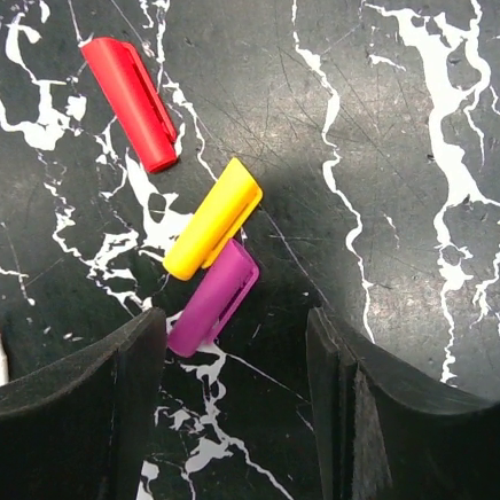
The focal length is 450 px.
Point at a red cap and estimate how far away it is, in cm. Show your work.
Position in the image: (117, 67)
Endpoints: (102, 38), (170, 166)
Apparent span = sqrt((170 - 102)^2 + (166 - 38)^2) = 145 px
Physical span: about 4.2 cm
Depth = focal length * physical span / apparent span = 450 * 4.2 / 145 = 13.0 cm
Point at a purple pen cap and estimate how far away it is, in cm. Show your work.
Position in the image: (232, 275)
Endpoints: (179, 355), (247, 253)
Apparent span = sqrt((247 - 179)^2 + (355 - 253)^2) = 123 px
Physical span: about 4.2 cm
Depth = focal length * physical span / apparent span = 450 * 4.2 / 123 = 15.4 cm
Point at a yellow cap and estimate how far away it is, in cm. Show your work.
Position in the image: (234, 195)
Endpoints: (178, 277), (249, 174)
Apparent span = sqrt((249 - 178)^2 + (277 - 174)^2) = 125 px
Physical span: about 4.0 cm
Depth = focal length * physical span / apparent span = 450 * 4.0 / 125 = 14.4 cm
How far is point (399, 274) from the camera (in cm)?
15.1
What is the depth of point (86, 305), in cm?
15.9
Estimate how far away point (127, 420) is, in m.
0.099
